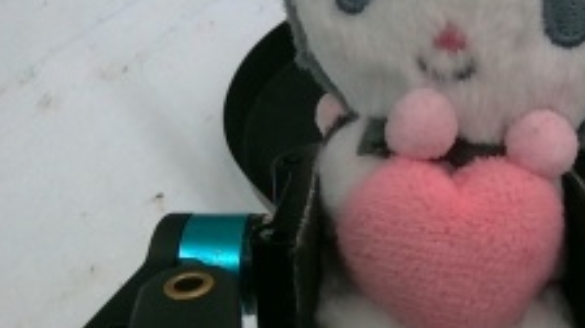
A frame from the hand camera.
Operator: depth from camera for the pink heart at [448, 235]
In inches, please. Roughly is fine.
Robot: 3
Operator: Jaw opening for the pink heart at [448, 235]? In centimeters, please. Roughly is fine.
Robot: 3
